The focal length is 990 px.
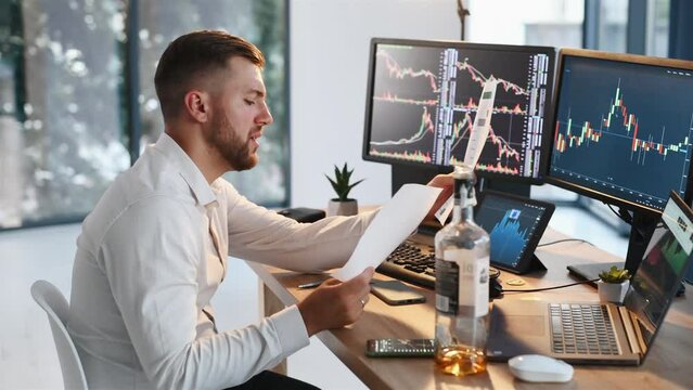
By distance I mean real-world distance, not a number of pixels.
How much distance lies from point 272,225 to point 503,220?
0.54m

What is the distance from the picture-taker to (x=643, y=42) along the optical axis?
19.5ft

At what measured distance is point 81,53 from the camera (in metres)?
5.80

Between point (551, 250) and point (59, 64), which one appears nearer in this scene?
point (551, 250)

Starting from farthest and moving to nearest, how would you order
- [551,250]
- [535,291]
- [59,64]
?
1. [59,64]
2. [551,250]
3. [535,291]

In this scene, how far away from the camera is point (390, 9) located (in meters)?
6.07

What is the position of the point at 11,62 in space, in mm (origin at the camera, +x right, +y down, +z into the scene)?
(-1883, -747, 5590)

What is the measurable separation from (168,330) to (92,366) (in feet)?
0.87

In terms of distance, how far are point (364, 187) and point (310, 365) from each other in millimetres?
2643

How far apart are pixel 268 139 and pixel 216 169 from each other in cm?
448

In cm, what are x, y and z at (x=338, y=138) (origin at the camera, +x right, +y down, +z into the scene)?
(-5, -35, 619)

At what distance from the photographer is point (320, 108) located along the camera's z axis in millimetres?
6203

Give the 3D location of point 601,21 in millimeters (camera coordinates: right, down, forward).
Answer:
(1682, -1148, 6562)

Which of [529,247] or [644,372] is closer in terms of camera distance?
[644,372]

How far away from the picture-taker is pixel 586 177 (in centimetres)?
229

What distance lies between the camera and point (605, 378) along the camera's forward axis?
5.08ft

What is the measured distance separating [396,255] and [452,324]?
725mm

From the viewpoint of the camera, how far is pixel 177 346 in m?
1.63

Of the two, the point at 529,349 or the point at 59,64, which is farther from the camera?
the point at 59,64

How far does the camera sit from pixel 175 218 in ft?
5.58

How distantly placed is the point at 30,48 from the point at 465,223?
4569mm

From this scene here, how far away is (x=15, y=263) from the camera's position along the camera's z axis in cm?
514

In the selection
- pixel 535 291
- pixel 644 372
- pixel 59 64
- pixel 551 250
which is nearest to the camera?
pixel 644 372
